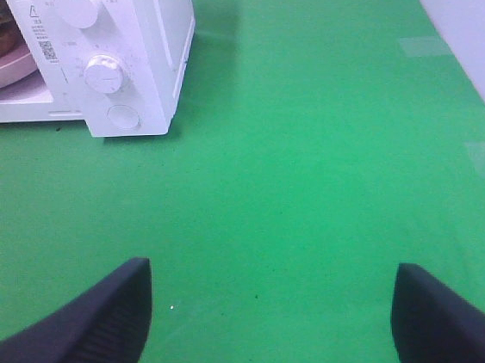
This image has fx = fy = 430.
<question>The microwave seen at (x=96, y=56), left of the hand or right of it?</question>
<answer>left</answer>
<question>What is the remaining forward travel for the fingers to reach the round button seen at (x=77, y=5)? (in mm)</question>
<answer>322 mm</answer>
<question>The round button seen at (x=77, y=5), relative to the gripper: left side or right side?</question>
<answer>left</answer>
